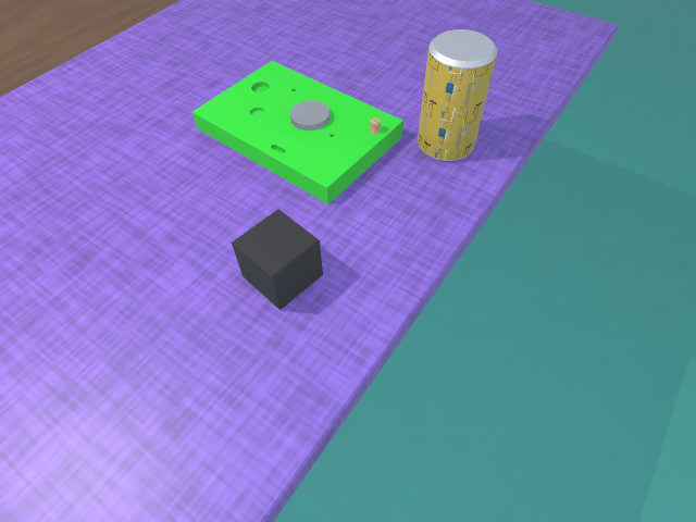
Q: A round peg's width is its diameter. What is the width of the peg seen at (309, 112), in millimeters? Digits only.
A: 46
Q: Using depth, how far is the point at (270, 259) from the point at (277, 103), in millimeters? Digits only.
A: 257
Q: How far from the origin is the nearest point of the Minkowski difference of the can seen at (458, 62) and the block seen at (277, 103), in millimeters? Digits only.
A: 19
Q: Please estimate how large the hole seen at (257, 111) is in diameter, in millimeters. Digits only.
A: 17
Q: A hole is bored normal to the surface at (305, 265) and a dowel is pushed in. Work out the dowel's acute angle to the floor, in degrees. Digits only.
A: 0
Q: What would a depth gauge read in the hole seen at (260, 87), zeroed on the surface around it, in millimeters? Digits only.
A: 7
